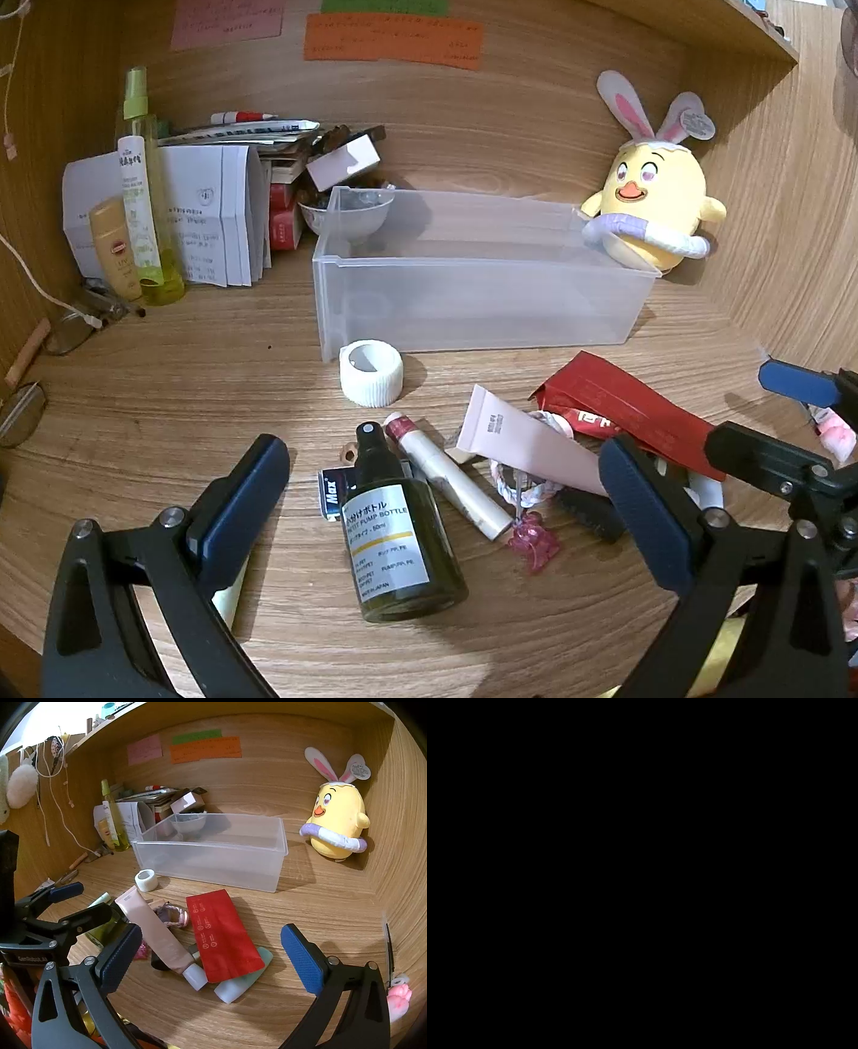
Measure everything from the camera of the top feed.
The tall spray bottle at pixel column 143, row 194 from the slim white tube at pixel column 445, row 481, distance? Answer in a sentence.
The straight-line distance between the tall spray bottle at pixel column 143, row 194 and the slim white tube at pixel column 445, row 481 is 31.4 cm.
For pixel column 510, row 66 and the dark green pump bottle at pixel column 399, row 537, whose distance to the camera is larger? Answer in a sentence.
Of pixel column 510, row 66 and the dark green pump bottle at pixel column 399, row 537, the more distant from the viewpoint is pixel column 510, row 66.
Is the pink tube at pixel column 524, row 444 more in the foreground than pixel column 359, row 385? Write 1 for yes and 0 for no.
1
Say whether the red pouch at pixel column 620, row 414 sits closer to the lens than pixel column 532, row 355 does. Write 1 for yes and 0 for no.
1
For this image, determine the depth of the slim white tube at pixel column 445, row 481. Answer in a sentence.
The camera is separated from the slim white tube at pixel column 445, row 481 by 17.2 cm.
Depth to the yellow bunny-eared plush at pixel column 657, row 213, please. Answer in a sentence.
The estimated depth of the yellow bunny-eared plush at pixel column 657, row 213 from the camera is 35.3 cm.
